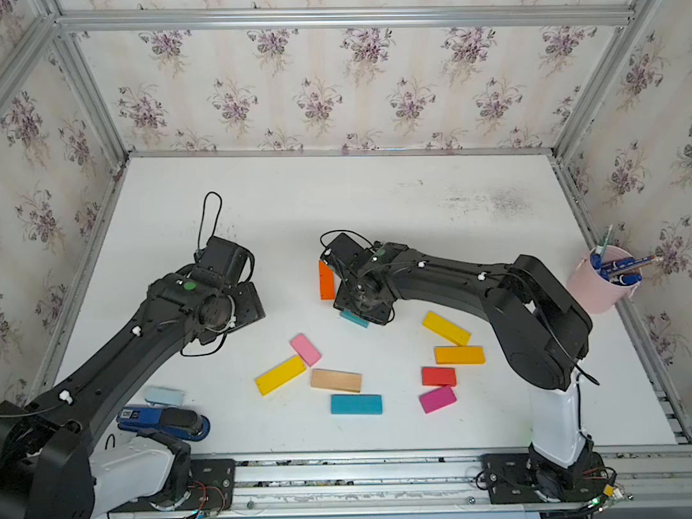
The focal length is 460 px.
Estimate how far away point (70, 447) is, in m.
0.394
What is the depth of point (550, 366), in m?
0.499
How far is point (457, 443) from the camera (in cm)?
79.6
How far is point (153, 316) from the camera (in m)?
0.544
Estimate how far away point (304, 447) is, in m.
0.789
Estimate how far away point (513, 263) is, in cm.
54.9
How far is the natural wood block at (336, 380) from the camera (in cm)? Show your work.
Edge pixels: (311, 377), (361, 383)
Physical span ≈ 9.4 cm
Apparent span = √((361 - 311)² + (383 - 377)²) = 50 px
Depth = focal length · physical span / apparent span = 460 · 9.4 / 50 = 86.5 cm
